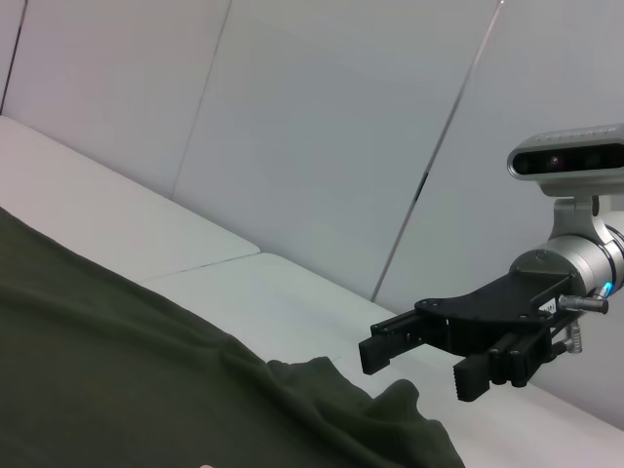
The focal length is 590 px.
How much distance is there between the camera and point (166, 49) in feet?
3.197

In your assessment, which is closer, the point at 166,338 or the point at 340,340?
the point at 166,338

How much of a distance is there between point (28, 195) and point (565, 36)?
2.327 ft

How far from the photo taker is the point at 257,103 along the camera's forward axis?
36.44 inches

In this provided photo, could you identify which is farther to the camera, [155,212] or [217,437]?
[155,212]

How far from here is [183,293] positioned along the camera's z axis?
0.657m

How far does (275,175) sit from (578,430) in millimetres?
537

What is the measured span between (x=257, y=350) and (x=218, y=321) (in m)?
0.058

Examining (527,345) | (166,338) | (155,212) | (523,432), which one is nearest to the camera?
(527,345)

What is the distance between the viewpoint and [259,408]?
0.483 metres

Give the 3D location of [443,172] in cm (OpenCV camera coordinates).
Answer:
(19.2, -9.2, 83.0)

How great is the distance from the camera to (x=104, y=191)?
90.5cm

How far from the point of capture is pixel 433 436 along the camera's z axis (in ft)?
1.594

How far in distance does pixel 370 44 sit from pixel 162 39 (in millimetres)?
353

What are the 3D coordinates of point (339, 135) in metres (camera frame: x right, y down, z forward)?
(0.051, -0.153, 0.881)

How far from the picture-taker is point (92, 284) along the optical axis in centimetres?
59.0

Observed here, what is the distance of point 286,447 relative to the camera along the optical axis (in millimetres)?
448

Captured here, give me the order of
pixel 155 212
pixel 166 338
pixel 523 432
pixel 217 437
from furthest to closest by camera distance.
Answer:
pixel 155 212 → pixel 523 432 → pixel 166 338 → pixel 217 437

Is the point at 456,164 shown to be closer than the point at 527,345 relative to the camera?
No

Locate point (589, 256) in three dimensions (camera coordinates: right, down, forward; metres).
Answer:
(0.214, 0.014, 0.453)

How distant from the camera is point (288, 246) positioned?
931 mm

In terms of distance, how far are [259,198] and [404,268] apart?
0.830ft

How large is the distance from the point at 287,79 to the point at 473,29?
0.902ft
